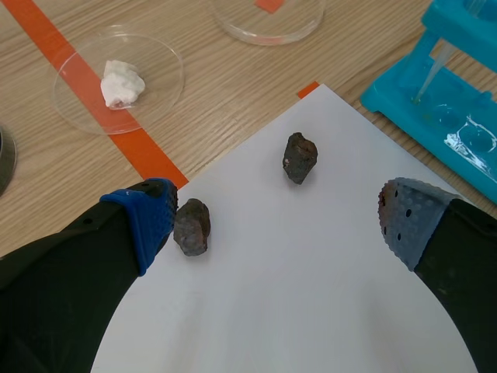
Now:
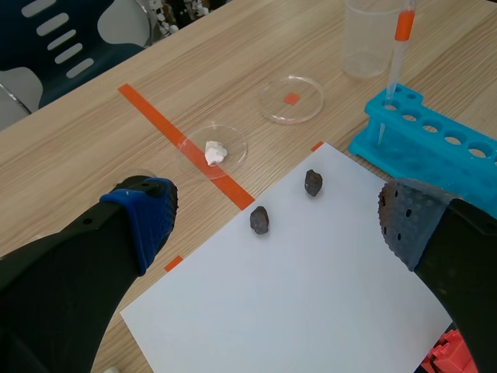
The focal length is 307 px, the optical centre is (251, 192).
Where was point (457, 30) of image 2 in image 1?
out of view
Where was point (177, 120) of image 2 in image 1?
[63, 17]
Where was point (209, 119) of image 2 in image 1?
[122, 22]
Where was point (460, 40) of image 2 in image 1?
out of view
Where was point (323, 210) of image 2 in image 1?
[313, 212]
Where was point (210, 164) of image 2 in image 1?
[110, 105]
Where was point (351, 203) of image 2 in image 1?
[364, 201]
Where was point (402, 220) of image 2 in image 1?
on the gripper
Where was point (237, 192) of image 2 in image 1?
[156, 163]
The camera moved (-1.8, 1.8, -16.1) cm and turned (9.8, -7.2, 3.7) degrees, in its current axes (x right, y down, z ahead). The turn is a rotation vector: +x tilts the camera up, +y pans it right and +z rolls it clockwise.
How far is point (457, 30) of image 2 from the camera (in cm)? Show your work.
Same point in image 1: out of view, so can't triangulate
Depth by eye ≈ 47.1 cm
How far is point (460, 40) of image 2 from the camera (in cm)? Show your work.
Same point in image 1: out of view, so can't triangulate
Depth by eye ≈ 45.8 cm
